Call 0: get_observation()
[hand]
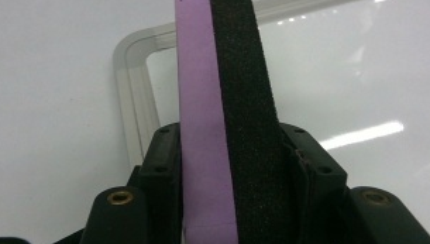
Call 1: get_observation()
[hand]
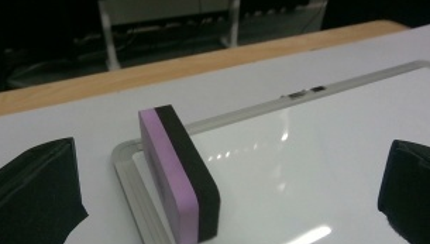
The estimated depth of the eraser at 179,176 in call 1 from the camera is 0.189 metres.
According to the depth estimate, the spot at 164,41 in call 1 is 2.026 metres from the camera.
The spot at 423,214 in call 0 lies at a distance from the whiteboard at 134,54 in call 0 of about 0.151 metres.
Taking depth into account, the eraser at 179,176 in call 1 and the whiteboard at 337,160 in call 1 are 0.163 metres apart.
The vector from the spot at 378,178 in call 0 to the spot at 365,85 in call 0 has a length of 0.047 metres.
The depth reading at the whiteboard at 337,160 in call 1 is 0.283 metres.
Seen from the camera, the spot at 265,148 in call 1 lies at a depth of 0.290 metres.
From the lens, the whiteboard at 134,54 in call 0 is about 0.166 metres away.
